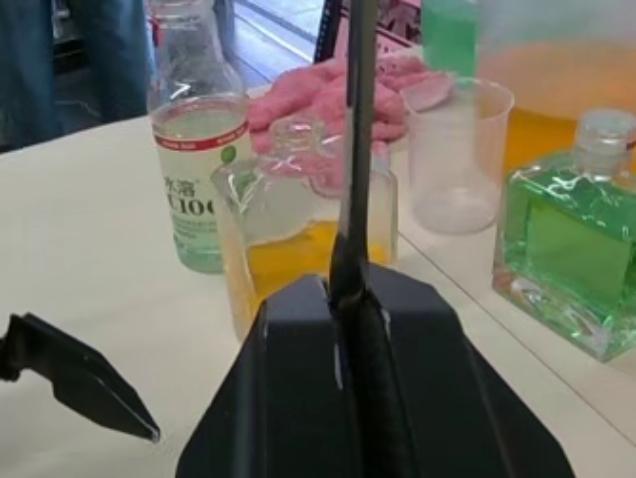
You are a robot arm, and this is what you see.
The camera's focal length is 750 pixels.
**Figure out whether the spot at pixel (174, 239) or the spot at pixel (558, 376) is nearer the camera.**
The spot at pixel (558, 376).

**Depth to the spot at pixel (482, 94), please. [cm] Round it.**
55 centimetres.

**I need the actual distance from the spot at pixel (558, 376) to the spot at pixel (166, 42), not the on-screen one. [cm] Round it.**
30 centimetres.

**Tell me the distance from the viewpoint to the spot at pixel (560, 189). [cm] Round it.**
43 centimetres.

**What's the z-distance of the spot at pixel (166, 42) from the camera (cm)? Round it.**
45 centimetres.

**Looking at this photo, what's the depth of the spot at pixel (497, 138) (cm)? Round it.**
52 centimetres.

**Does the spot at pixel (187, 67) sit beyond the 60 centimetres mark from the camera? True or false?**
False.

